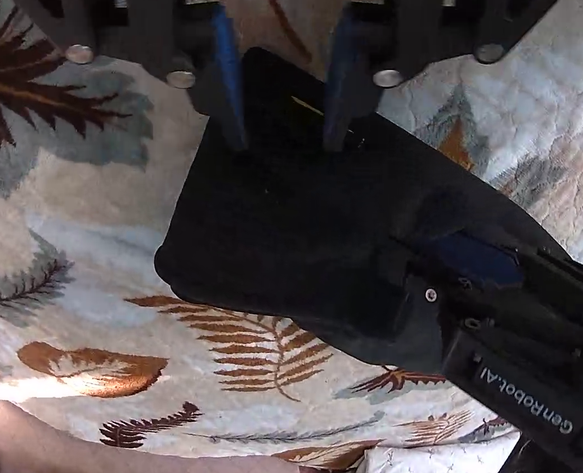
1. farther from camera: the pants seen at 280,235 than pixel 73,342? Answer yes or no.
no
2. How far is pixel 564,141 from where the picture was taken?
14.9 cm
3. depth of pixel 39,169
14.0 cm
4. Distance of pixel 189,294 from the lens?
15.3 cm
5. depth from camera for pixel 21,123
12.2 cm
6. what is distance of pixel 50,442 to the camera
34.2 cm
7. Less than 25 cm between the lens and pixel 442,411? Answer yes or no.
no
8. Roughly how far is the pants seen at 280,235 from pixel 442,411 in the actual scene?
41.4 cm
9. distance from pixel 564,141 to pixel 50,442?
65.4 cm
